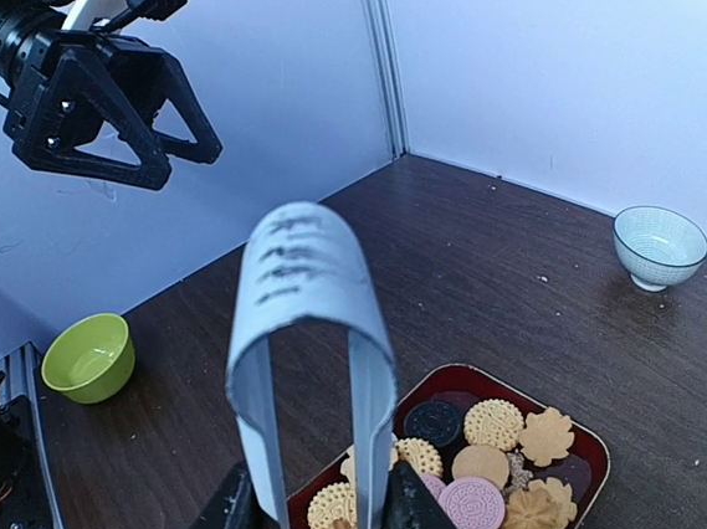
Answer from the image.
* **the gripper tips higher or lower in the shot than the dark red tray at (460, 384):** lower
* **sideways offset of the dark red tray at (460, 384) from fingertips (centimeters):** right: 12
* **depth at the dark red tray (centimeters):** 33
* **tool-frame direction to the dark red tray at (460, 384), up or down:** down
